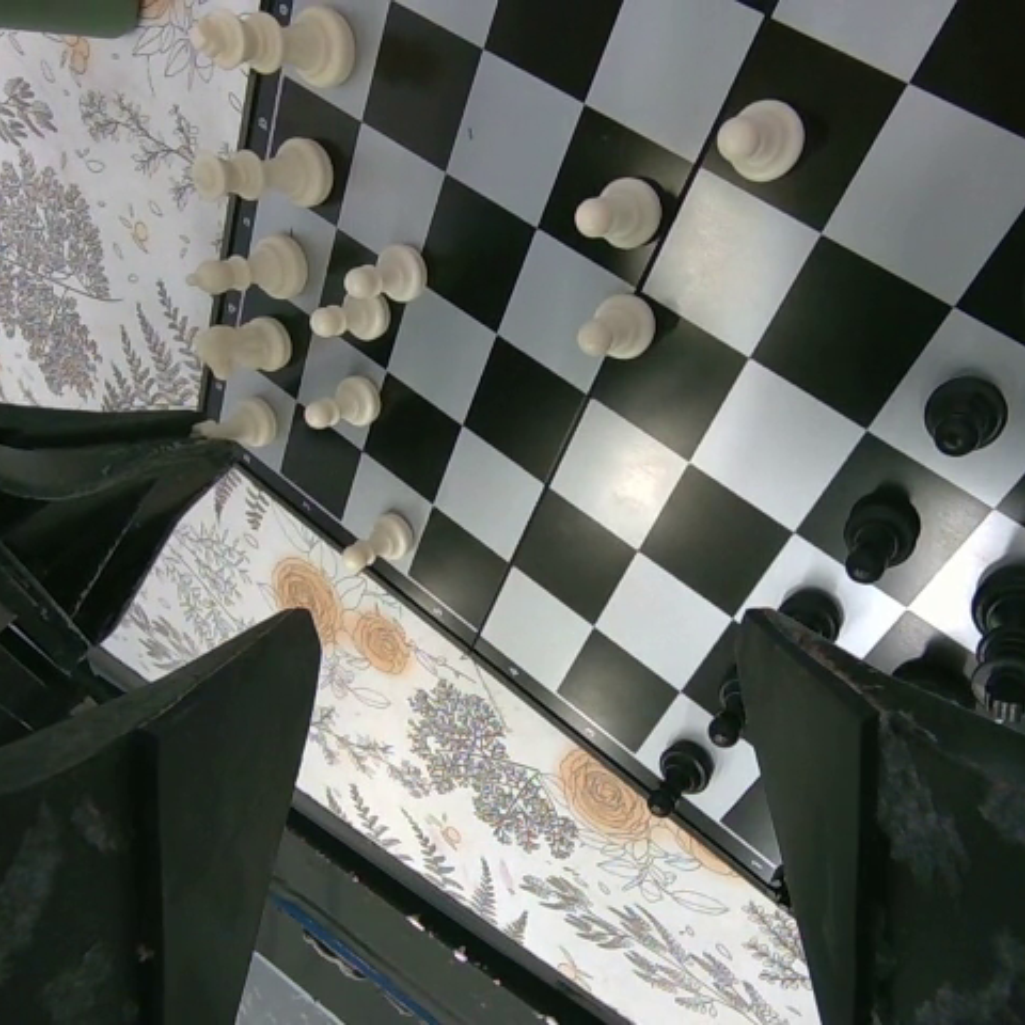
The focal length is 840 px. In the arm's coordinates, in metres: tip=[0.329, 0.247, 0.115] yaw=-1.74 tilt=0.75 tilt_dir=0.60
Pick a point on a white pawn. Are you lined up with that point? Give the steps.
White pawn: pixel (763, 139)
Going straight down, the gripper lands at: (705, 497)
Offset right in the picture ≈ 0.015 m
Offset up in the picture ≈ 0.083 m
Picture right, in the arm's axes = (cos(yaw), sin(yaw)) = (cos(-1.74), sin(-1.74)) = (-0.168, -0.986)
Picture up, in the arm's axes = (-sin(yaw), cos(yaw)) = (0.986, -0.168)
Move = offset right × picture right + offset up × picture up = 0.015 × (-0.168, -0.986) + 0.083 × (0.986, -0.168) = (0.079, -0.029) m
Target = tip + move = (0.329, 0.247) + (0.079, -0.029) = (0.408, 0.218) m
Distance to move = √(0.079² + (-0.029)²) = 0.084 m
Lined up (within 0.02 m)? 0.084 ≥ 0.02, so no
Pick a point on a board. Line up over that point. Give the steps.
Board: pixel (601, 507)
Going straight down, the gripper lands at: (705, 497)
Offset right in the picture ≈ -0.030 m
Offset up in the picture ≈ -0.008 m
Picture right, in the arm's axes = (cos(yaw), sin(yaw)) = (cos(-1.74), sin(-1.74)) = (-0.168, -0.986)
Picture up, in the arm's axes = (-sin(yaw), cos(yaw)) = (0.986, -0.168)
Move = offset right × picture right + offset up × picture up = -0.030 × (-0.168, -0.986) + (-0.008) × (0.986, -0.168) = (-0.003, 0.031) m
Target = tip + move = (0.329, 0.247) + (-0.003, 0.031) = (0.326, 0.278) m
Distance to move = √((-0.003)² + 0.031²) = 0.031 m
Lined up before the move (within 0.02 m)? 0.031 ≥ 0.02, so no
